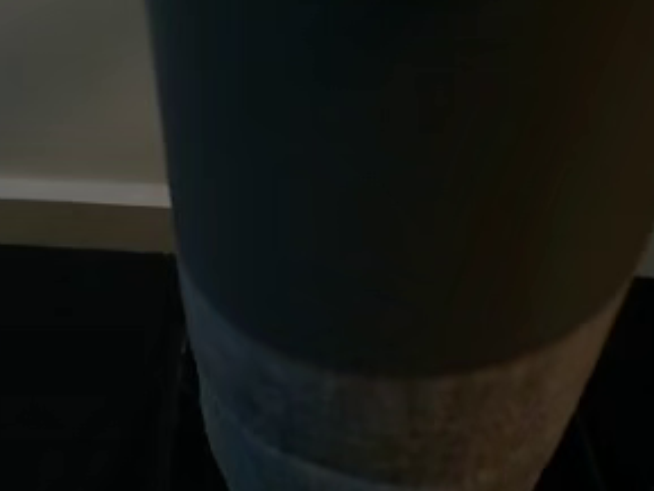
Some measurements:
(1) What's the z-distance of the point at x=227, y=453 from the camera?
(A) 0.064 m (B) 0.035 m
Solution: A
(2) What is the depth value of the point at x=236, y=372?
(A) 0.369 m (B) 0.200 m (C) 0.059 m (D) 0.108 m
Solution: C
(3) If I'm looking through this camera, how far away is the point at x=485, y=390?
(A) 0.087 m (B) 0.059 m
Solution: B
(4) Depth to the point at x=345, y=59, please.
(A) 0.047 m (B) 0.031 m
Solution: A
